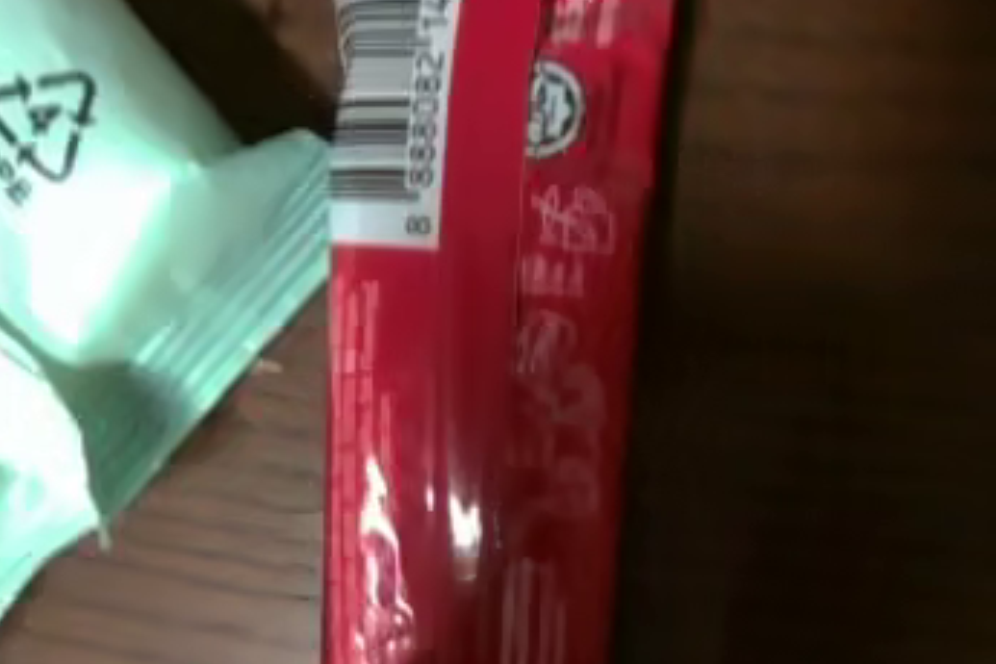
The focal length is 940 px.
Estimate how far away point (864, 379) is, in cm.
9.0
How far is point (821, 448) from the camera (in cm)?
9.2
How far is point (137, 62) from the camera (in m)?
0.083
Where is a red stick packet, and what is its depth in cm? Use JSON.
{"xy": [503, 53], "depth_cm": 8.0}
